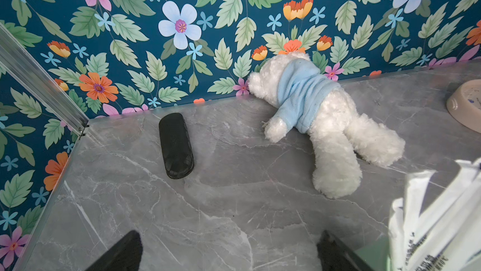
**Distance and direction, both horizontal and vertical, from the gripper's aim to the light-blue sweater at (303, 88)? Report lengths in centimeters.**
Roughly 13.3cm right and 0.0cm up.

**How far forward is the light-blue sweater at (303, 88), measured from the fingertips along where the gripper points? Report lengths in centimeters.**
Approx. 28.5cm.

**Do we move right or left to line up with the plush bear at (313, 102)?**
Right.

